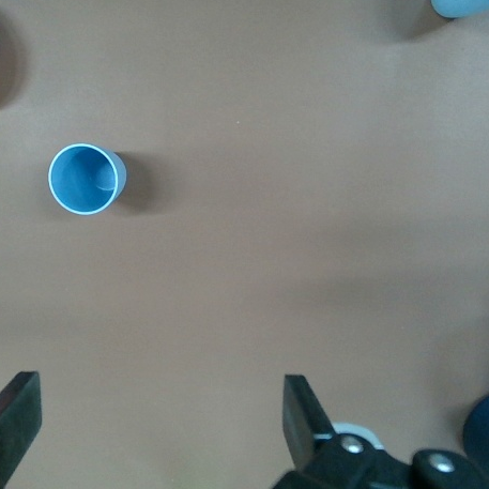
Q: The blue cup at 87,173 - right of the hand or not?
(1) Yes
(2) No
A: 2
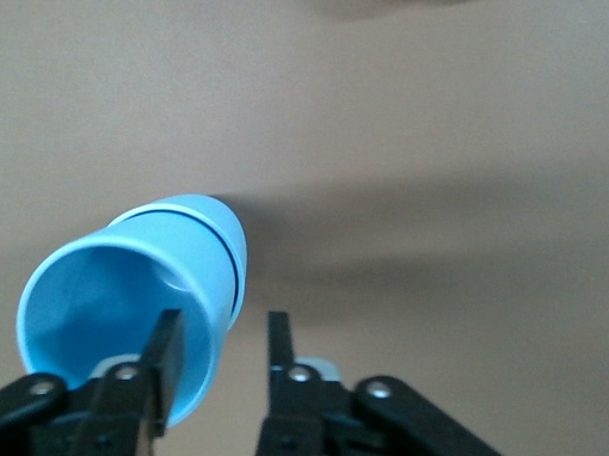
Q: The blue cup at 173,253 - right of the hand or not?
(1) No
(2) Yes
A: 1
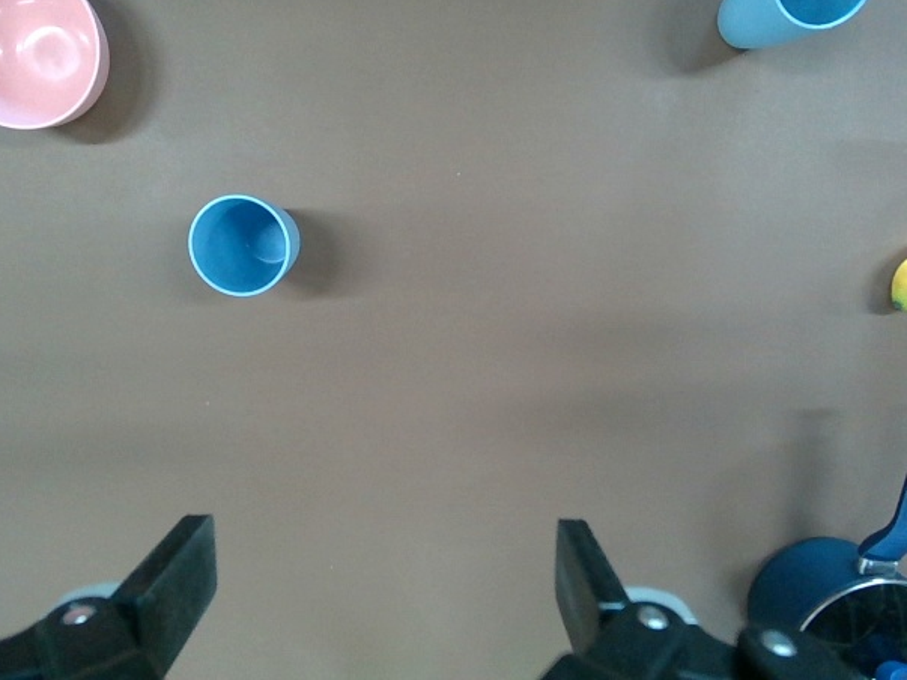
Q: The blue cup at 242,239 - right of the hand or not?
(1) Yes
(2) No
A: 2
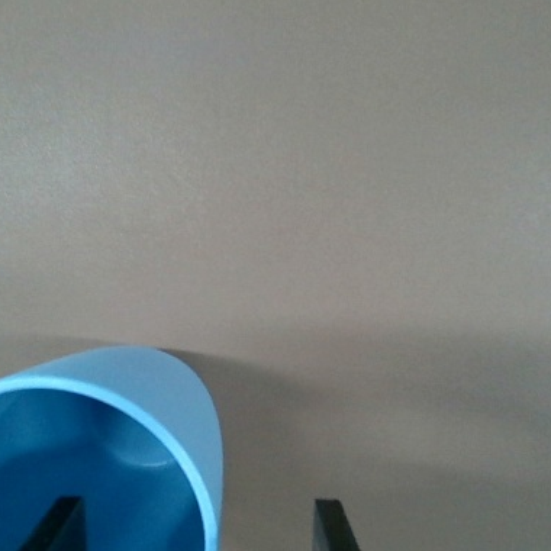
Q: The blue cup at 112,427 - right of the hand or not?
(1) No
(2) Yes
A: 1
